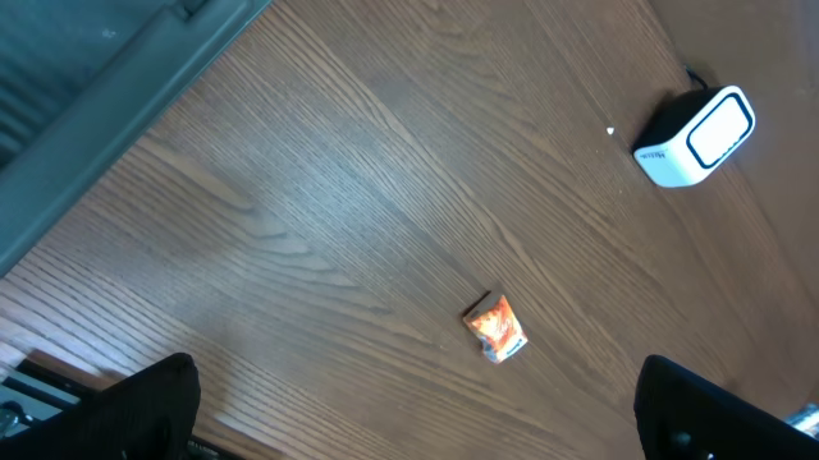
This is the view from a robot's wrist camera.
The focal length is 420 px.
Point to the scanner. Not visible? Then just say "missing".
(694,137)
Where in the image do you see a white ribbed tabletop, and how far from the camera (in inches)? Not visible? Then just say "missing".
missing
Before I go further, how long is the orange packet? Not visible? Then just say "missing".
I'd put the orange packet at 3.1 inches.
